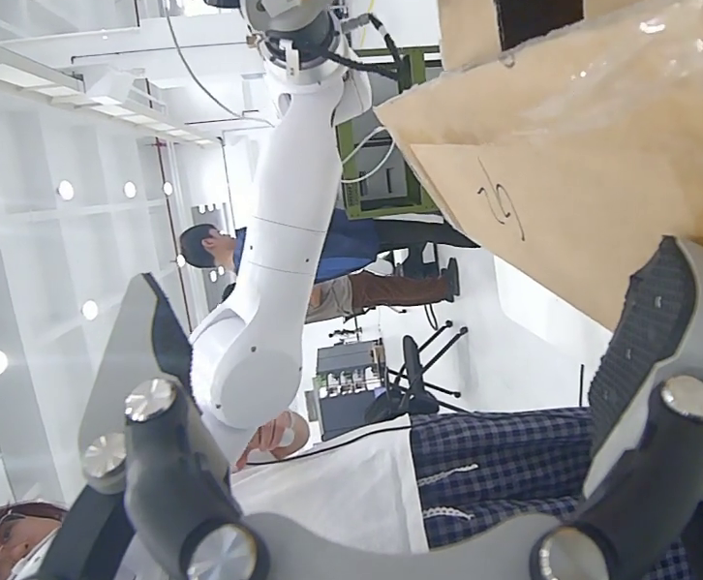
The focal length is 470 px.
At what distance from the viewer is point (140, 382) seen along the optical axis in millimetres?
95

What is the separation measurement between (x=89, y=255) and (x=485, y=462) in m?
5.810

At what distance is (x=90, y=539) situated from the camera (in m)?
0.079

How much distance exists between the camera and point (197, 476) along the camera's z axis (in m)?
0.076

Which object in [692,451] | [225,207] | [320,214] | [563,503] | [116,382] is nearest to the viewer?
[692,451]

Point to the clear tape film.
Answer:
(686,44)

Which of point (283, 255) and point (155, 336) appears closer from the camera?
point (155, 336)

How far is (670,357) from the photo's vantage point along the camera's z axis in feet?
0.241

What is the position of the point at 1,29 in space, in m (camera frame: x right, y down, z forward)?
(-3.350, -2.462, 4.417)

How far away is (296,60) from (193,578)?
1.267ft

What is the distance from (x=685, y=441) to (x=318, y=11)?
38.3cm

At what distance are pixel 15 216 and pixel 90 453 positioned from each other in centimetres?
559.7

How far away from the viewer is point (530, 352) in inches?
83.52

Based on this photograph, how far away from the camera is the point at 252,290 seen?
46.5cm

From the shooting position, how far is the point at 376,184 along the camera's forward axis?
6.167 ft

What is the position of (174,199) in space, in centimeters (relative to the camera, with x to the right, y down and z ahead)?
(-256.0, -131.1, 692.3)

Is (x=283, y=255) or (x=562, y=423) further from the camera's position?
(x=562, y=423)

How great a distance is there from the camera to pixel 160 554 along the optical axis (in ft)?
0.224
